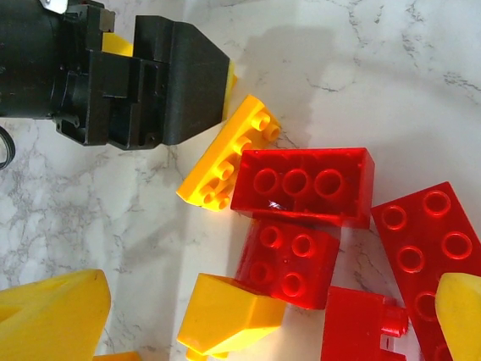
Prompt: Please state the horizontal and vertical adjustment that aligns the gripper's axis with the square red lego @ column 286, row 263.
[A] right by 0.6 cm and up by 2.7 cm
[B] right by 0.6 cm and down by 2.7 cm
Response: [B]

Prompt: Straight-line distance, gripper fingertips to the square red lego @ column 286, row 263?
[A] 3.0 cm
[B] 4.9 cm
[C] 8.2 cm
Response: [B]

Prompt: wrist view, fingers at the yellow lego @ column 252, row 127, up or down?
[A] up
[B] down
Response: [A]

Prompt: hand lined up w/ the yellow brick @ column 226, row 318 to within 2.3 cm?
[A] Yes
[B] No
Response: [B]

